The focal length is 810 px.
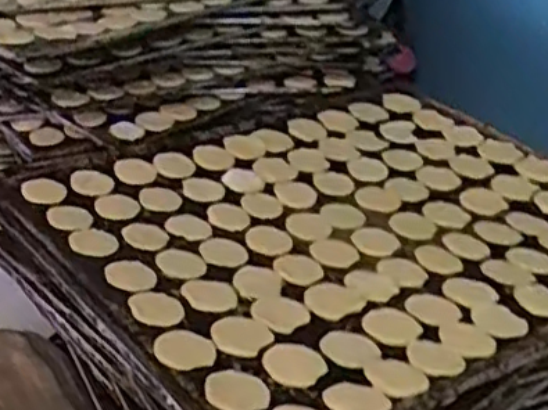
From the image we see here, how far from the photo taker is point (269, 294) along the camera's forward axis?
0.51m

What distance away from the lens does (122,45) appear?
2.386ft

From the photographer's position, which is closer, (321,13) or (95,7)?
(95,7)

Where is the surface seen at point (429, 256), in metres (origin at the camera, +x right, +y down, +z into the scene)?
(0.107, 0.036, 0.574)

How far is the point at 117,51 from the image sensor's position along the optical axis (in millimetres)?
725

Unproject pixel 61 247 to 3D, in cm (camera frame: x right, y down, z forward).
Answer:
(-13.9, 2.7, 51.9)

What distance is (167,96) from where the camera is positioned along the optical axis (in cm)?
80.1

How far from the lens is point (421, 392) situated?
436 millimetres

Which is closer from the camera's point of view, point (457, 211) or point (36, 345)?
point (36, 345)

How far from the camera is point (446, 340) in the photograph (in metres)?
0.49

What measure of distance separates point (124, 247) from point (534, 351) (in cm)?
26.1

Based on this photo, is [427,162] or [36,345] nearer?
[36,345]

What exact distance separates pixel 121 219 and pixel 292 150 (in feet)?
0.62

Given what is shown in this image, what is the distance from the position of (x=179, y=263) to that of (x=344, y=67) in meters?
0.43

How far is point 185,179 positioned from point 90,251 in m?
0.14

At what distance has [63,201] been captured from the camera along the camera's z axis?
0.57 metres

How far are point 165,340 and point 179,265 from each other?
0.09m

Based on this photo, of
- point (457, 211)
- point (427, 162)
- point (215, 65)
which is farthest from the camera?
point (215, 65)

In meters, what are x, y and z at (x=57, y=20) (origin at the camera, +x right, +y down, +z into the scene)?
(-0.191, -0.164, 0.708)

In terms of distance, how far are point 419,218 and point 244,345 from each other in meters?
0.22

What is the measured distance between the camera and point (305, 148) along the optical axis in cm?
70.3

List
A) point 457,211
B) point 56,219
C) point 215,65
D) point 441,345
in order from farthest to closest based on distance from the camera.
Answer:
point 215,65
point 457,211
point 56,219
point 441,345

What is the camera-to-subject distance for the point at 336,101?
2.606ft
